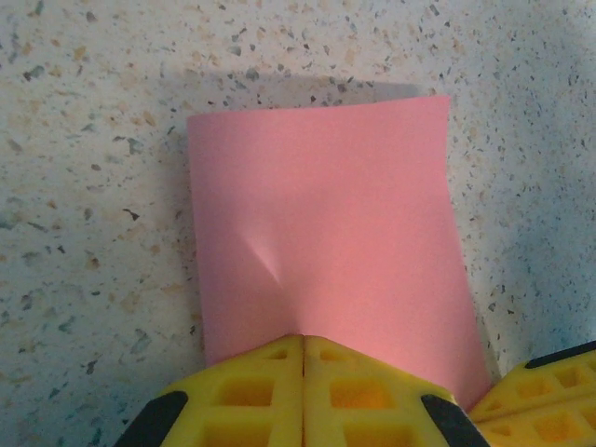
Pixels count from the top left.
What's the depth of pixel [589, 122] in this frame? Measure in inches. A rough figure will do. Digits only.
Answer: 7
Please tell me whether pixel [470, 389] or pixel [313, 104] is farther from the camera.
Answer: pixel [470, 389]
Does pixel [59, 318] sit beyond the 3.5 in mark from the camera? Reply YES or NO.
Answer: NO
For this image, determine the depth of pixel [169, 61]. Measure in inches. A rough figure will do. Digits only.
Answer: 3
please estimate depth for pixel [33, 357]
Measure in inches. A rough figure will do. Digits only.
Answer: 3
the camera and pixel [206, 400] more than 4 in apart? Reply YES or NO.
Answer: NO
